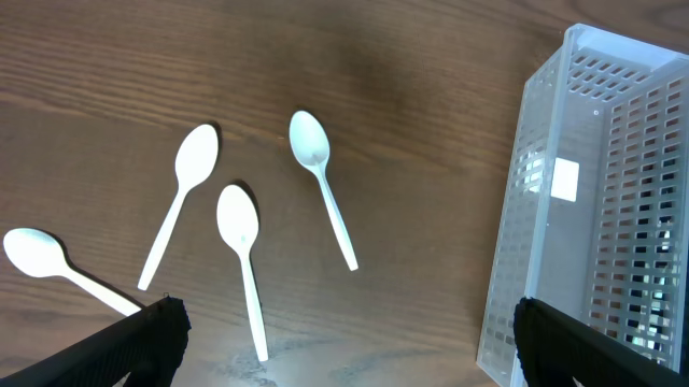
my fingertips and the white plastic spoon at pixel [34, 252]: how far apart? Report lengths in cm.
My estimate: 37 centimeters.
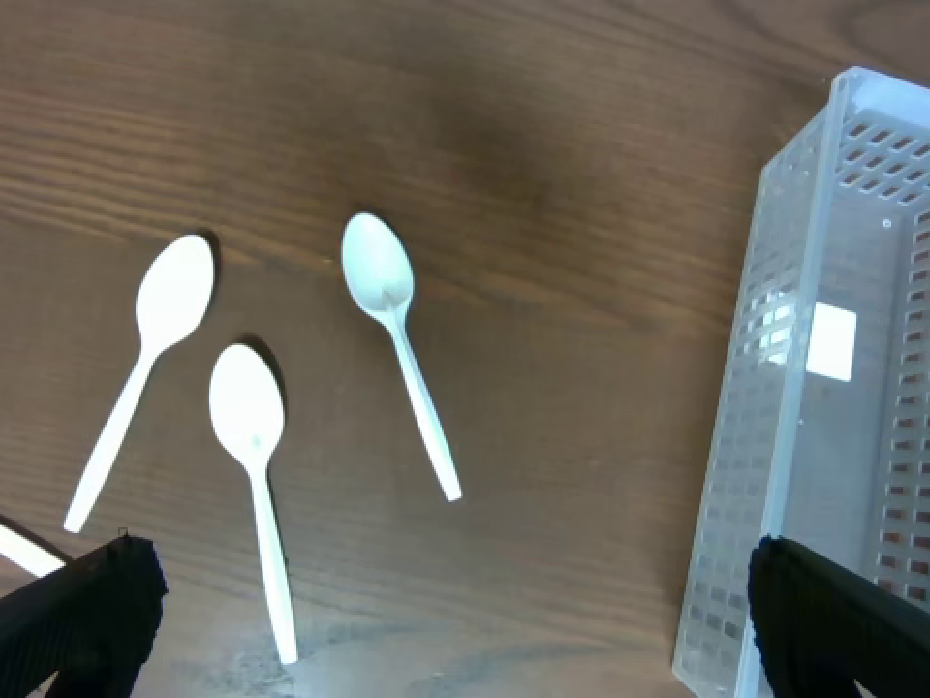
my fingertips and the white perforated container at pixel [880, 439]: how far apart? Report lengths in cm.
My estimate: 39 centimeters.
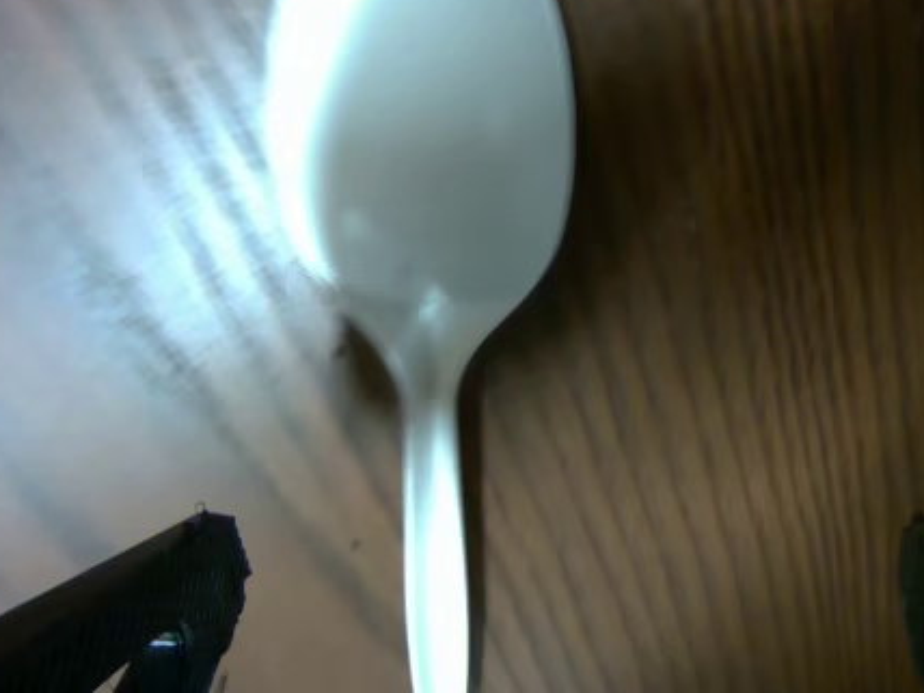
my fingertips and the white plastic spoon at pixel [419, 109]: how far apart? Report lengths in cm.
My estimate: 6 centimeters.
